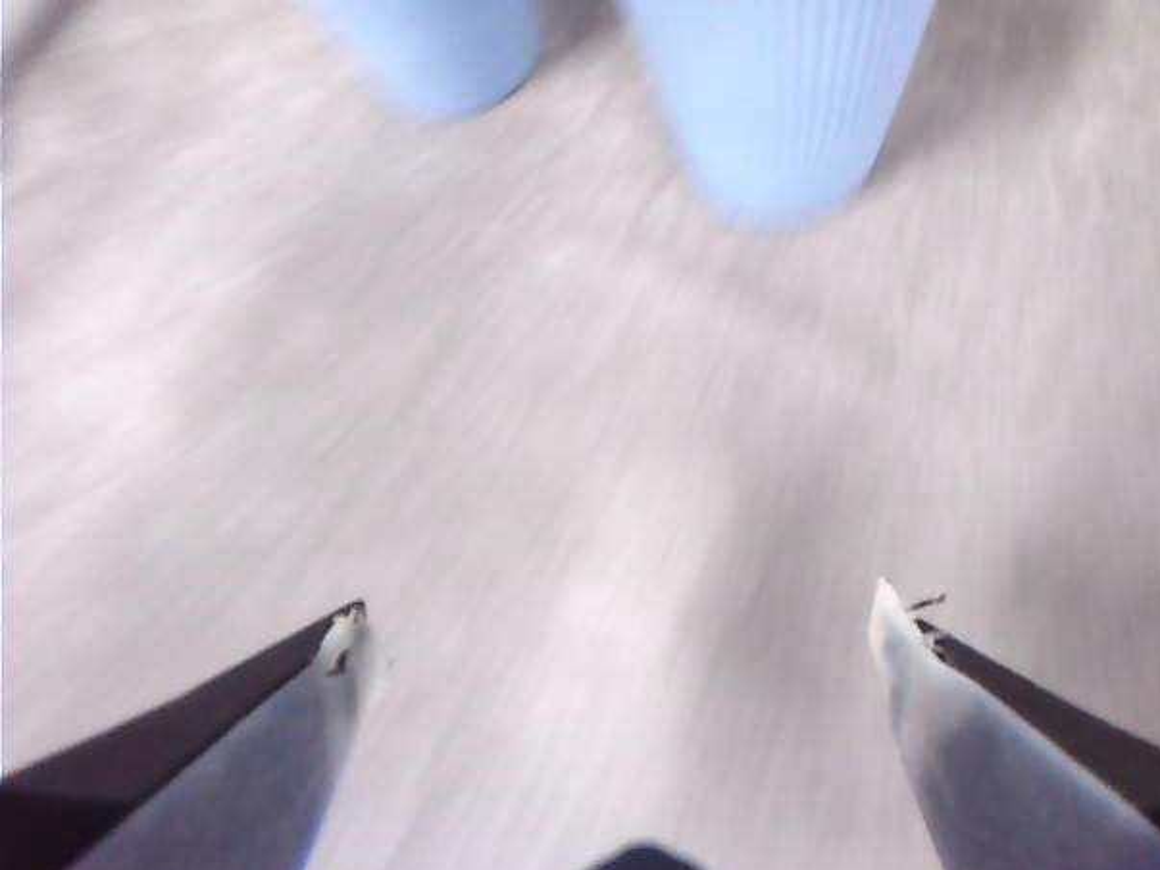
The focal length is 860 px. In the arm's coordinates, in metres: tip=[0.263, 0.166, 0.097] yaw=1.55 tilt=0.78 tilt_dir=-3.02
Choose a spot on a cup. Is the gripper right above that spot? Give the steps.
Cup: pixel (780, 99)
Where the gripper would land: (675, 701)
Offset right in the picture ≈ 0.030 m
Offset up in the picture ≈ 0.108 m
Picture right, in the arm's axes = (cos(yaw), sin(yaw)) = (cos(1.55), sin(1.55)) = (0.021, 1.000)
Picture up, in the arm's axes = (-sin(yaw), cos(yaw)) = (-1.000, 0.021)
Move = offset right · picture right + offset up · picture up = 0.030 · (0.021, 1.000) + 0.108 · (-1.000, 0.021) = (-0.107, 0.032) m
Target = tip + move = (0.263, 0.166) + (-0.107, 0.032) = (0.156, 0.198) m
Distance to move = √((-0.107)² + 0.032²) = 0.112 m
Lined up (within 0.02 m)? 0.112 ≥ 0.02, so no
